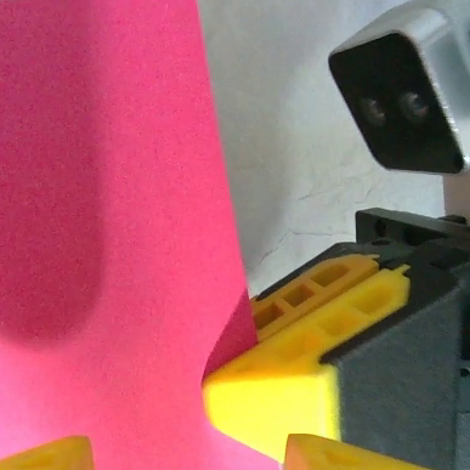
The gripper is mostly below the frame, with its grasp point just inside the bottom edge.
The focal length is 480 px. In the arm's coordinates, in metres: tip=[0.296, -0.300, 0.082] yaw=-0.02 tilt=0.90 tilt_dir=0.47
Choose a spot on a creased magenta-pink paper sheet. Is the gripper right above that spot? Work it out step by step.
Creased magenta-pink paper sheet: pixel (38, 131)
Spot straight below the gripper: (74, 415)
Error right in the picture ≈ -0.011 m
Error up in the picture ≈ 0.066 m
Picture right, in the arm's axes = (cos(yaw), sin(yaw)) = (cos(-0.02), sin(-0.02)) = (1.000, -0.020)
Picture up, in the arm's axes = (-sin(yaw), cos(yaw)) = (0.020, 1.000)
Move = error right × picture right + error up × picture up = -0.011 × (1.000, -0.020) + 0.066 × (0.020, 1.000) = (-0.010, 0.066) m
Goal = tip + move = (0.296, -0.300) + (-0.010, 0.066) = (0.286, -0.234) m
Distance to move = √((-0.010)² + 0.066²) = 0.067 m
Lined up (within 0.02 m)? 0.067 ≥ 0.02, so no
